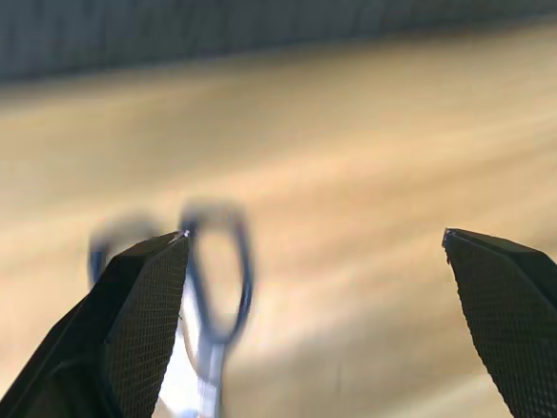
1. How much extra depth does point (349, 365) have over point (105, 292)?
The gap is 12.9 cm.
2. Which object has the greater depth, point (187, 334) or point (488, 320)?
Point (187, 334) is the farther one.
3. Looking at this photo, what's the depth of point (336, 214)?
It's about 23.5 cm away.
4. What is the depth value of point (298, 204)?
I'd estimate 23.5 cm.
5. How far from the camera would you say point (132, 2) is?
21.1 cm, roughly.
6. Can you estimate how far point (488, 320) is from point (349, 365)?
I'd say 13.2 cm.
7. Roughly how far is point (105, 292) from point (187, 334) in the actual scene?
13.9 cm
